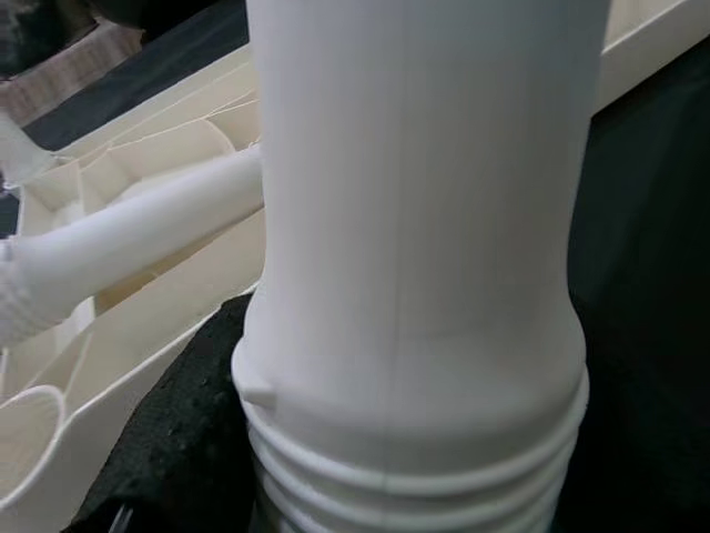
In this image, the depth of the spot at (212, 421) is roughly 5.8cm.
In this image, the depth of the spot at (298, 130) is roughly 5.8cm.
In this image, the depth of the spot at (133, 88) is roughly 58.6cm.
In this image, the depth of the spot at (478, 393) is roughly 5.6cm.
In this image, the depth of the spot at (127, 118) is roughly 42.2cm.
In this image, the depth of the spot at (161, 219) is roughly 22.0cm.
